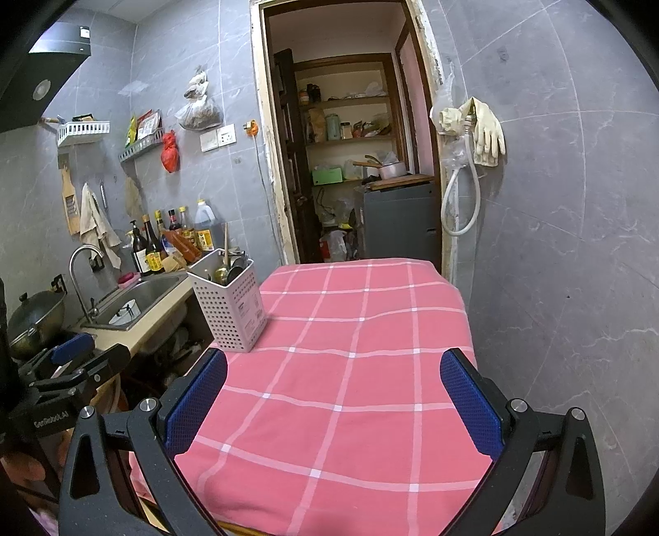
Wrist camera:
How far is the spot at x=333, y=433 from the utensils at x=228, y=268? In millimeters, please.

348 mm.

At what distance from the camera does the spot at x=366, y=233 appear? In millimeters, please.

1445 mm.

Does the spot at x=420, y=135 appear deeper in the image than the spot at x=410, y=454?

Yep.

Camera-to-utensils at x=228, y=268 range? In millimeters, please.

461 mm.

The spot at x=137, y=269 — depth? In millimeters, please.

950 mm.

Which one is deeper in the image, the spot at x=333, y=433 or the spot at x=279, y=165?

The spot at x=279, y=165.

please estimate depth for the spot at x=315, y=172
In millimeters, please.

2007 mm.

